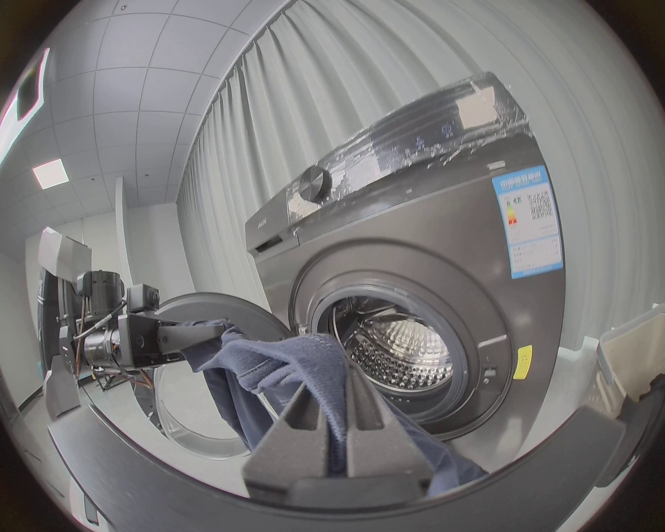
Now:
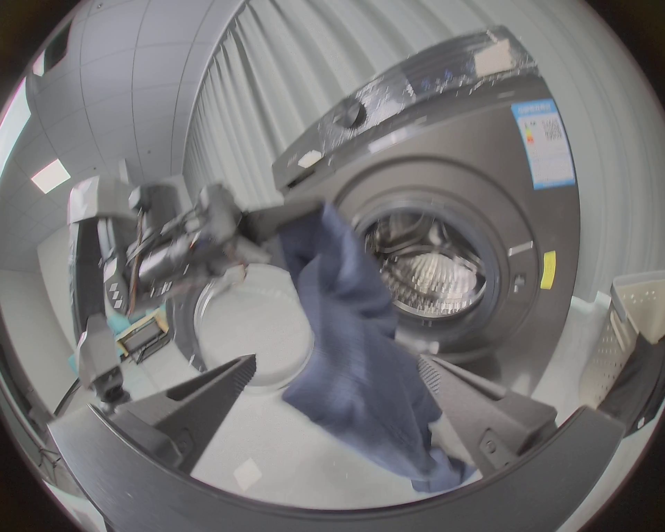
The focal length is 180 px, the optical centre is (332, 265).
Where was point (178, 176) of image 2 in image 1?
[172, 204]
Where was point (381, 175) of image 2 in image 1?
[344, 254]
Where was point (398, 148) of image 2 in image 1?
[359, 228]
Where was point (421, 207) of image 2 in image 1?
[385, 293]
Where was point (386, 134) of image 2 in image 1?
[349, 212]
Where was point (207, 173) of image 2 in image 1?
[199, 209]
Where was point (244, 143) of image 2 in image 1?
[235, 186]
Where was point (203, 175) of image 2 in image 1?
[195, 210]
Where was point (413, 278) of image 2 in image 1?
[388, 341]
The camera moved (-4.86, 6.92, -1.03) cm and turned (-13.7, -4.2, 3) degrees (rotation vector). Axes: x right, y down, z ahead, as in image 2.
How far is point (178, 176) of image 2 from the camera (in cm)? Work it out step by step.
Match in image 1: (172, 204)
Lens distortion: too large to triangulate
Depth by eye ≈ 294.8 cm
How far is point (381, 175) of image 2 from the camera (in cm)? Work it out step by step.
Match in image 1: (344, 254)
Lens distortion: too large to triangulate
Depth by eye ≈ 28.7 cm
